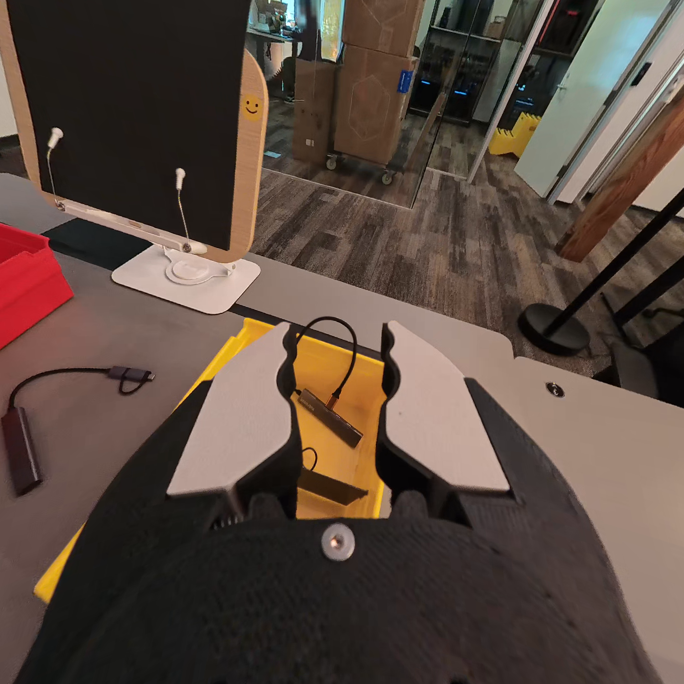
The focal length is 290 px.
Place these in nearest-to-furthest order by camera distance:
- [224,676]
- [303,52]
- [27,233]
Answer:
[224,676] < [27,233] < [303,52]

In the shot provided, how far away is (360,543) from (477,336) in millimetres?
591

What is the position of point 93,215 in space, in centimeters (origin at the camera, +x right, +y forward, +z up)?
(-33.7, 39.0, 17.2)

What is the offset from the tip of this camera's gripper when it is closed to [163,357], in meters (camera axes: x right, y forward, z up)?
(-0.266, 0.286, -0.030)

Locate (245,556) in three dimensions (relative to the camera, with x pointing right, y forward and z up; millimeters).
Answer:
(-16, 48, -36)

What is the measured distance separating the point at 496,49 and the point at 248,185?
662.5cm

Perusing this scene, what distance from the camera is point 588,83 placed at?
2.94 meters

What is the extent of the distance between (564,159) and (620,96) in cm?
58.5

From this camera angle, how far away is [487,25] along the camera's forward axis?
4.45 meters

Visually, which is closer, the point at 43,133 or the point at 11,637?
the point at 11,637

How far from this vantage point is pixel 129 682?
37 millimetres

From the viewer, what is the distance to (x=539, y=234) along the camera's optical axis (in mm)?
2709

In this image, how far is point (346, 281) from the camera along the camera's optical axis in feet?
5.86

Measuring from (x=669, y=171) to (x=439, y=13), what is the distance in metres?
4.12

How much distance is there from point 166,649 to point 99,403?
0.44 metres

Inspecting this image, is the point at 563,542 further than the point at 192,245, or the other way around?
the point at 192,245

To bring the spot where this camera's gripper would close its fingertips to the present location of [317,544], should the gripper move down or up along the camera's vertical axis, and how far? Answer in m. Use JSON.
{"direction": "down", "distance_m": 0.042}

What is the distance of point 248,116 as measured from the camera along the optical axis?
0.32 metres

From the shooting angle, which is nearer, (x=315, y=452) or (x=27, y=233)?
(x=315, y=452)

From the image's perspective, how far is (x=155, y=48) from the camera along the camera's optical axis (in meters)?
0.32

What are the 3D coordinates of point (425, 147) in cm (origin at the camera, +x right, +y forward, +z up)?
(105.4, 362.0, 245.1)

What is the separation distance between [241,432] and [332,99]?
11.341 ft

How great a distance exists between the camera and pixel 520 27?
14.058 feet

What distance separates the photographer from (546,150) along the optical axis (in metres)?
3.40

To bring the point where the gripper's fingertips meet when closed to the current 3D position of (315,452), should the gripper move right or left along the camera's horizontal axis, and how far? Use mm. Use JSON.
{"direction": "left", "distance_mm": 31}

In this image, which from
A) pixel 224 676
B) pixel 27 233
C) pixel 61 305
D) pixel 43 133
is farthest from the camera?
pixel 61 305

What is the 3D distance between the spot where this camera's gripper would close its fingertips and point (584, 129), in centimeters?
429.3
